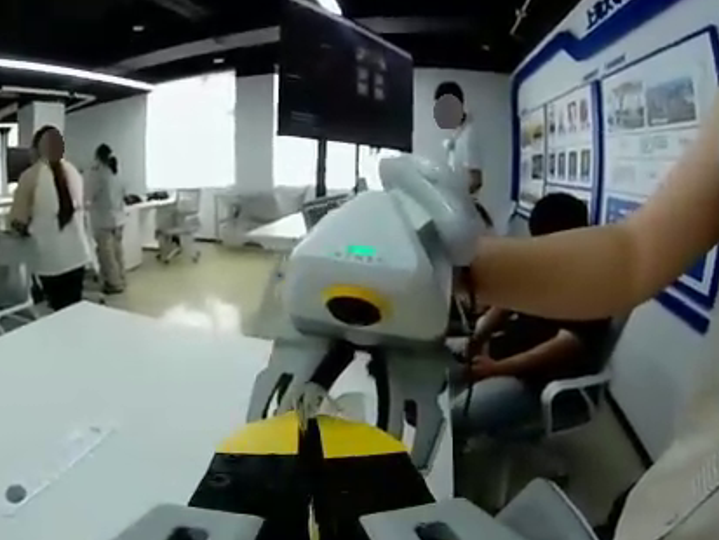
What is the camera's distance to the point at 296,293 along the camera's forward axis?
6.22 inches

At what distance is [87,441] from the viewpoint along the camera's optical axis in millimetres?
458

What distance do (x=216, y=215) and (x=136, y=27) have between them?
2.804 meters

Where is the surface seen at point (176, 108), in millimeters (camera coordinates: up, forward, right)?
(2435, 4696, -2721)

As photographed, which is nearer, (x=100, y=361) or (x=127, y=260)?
(x=100, y=361)

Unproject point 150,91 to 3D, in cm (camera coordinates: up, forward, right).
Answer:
(282.2, 465.1, -324.8)

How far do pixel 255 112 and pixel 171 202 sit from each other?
1.718 m

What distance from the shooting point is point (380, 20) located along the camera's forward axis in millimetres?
2984

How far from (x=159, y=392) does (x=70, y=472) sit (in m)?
0.279

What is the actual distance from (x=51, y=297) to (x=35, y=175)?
72.8 cm

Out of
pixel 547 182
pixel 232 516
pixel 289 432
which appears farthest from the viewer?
pixel 547 182

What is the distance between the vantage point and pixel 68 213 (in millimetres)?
1497

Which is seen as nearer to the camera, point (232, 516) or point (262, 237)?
point (232, 516)

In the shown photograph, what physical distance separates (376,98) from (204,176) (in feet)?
14.956

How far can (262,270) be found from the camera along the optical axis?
411.0 cm

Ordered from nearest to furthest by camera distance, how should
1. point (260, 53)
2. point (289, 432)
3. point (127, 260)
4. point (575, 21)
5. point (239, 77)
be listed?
point (289, 432) < point (575, 21) < point (127, 260) < point (260, 53) < point (239, 77)

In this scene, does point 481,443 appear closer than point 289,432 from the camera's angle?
No

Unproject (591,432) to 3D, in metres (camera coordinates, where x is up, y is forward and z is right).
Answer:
(-0.599, 1.056, 0.864)

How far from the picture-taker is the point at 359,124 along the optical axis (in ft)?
3.146

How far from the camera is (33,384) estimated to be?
1.798ft

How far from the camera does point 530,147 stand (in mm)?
3570

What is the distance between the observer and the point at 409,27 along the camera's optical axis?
3.134 meters

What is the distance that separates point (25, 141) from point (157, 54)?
3061 millimetres
